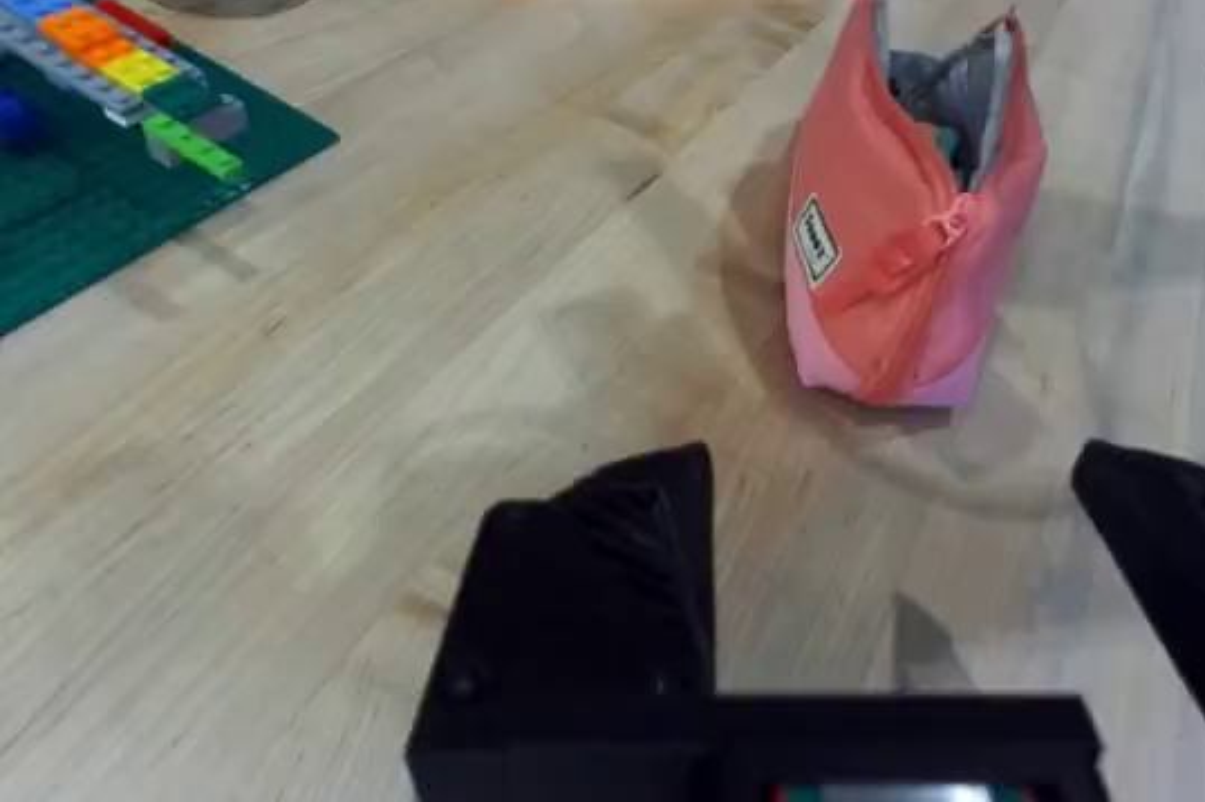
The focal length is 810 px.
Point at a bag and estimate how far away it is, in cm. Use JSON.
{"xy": [912, 196], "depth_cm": 29.1}
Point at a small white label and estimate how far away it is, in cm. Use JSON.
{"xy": [818, 252], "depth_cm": 33.5}
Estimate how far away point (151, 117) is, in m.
0.258
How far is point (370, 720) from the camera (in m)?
0.223
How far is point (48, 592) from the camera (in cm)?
22.0
